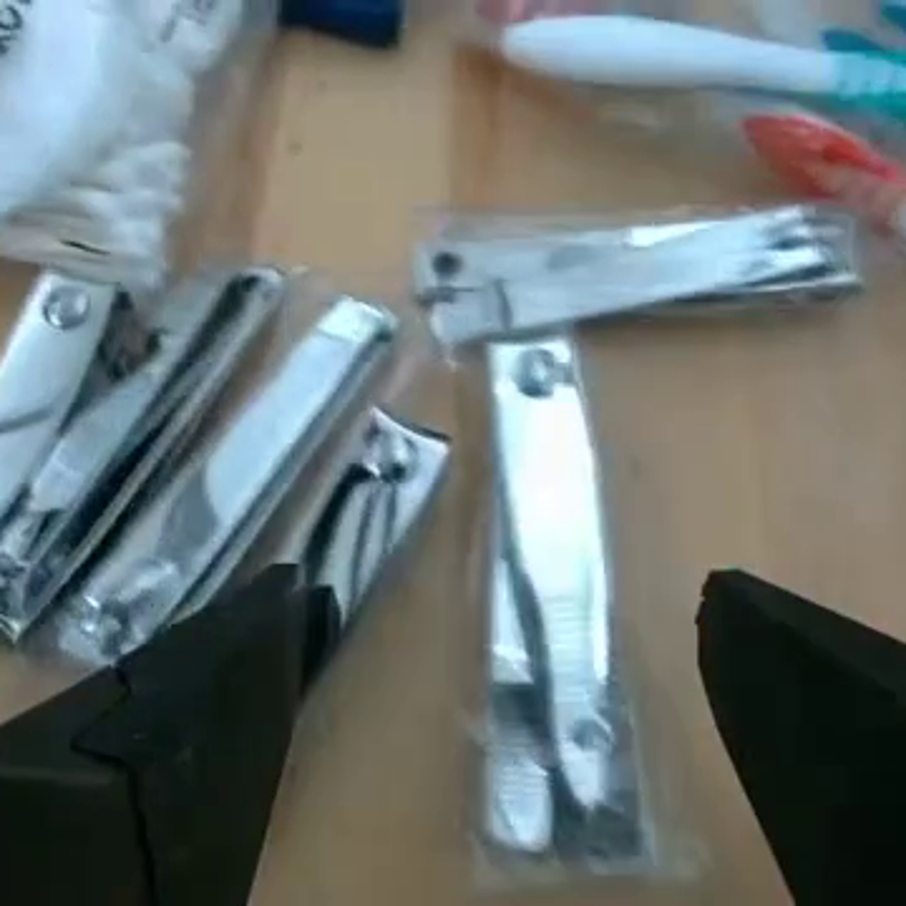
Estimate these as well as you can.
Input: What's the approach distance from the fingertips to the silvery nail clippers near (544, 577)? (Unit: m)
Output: 0.015m
